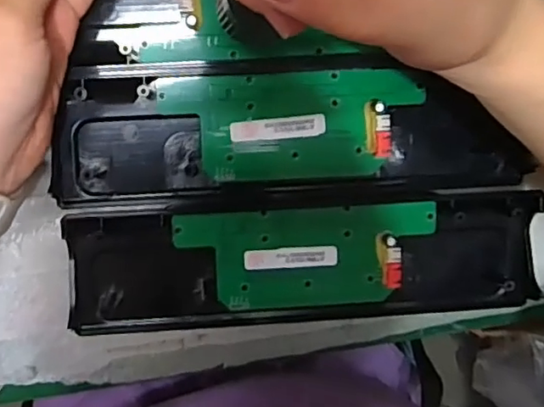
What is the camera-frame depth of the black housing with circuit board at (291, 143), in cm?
29.7
